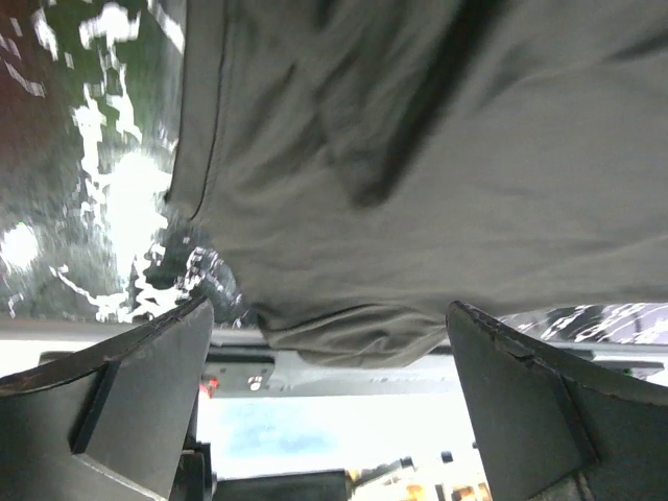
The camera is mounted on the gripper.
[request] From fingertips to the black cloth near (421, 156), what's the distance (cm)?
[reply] Close to 12.0 cm.
